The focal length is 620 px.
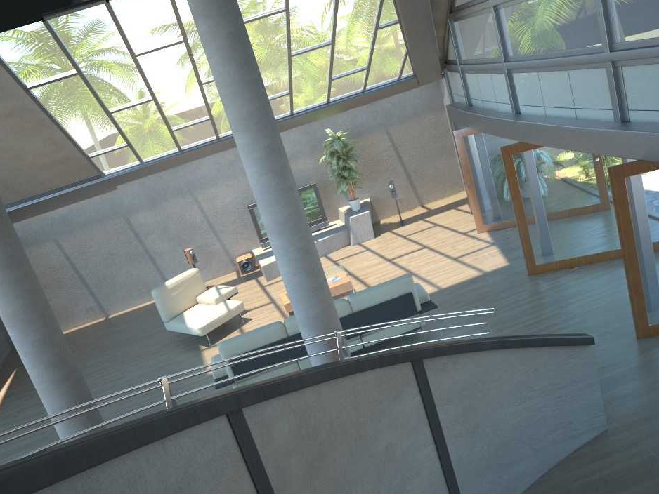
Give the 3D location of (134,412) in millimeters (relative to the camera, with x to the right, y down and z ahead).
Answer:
(-1230, 1048, 3913)

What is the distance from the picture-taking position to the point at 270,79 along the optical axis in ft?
35.3

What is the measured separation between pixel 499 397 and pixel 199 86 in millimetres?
7243

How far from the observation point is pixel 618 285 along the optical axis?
8137mm

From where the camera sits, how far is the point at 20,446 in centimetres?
885

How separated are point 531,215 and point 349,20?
13.7 feet

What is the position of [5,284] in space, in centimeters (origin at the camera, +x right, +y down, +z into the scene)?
(-260, 30, 498)

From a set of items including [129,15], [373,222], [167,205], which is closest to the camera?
[129,15]

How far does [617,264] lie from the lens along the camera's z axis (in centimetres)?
872

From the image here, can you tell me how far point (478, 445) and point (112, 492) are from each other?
3.57 meters

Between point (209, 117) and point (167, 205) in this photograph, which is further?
point (167, 205)

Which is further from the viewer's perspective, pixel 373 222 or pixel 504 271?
pixel 373 222

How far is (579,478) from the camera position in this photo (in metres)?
5.18

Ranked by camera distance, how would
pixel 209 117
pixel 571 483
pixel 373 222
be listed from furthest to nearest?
pixel 373 222 > pixel 209 117 > pixel 571 483

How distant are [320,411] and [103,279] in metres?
11.2

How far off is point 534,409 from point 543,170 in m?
4.44

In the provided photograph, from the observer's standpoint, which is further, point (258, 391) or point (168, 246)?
point (168, 246)

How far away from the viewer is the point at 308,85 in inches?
452

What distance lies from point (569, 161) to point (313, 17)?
14.1 ft

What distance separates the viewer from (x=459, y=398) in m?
4.65

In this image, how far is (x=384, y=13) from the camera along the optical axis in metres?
10.1

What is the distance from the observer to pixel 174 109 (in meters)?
10.5

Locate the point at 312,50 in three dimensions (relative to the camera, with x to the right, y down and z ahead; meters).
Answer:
(-0.28, -3.25, 10.28)
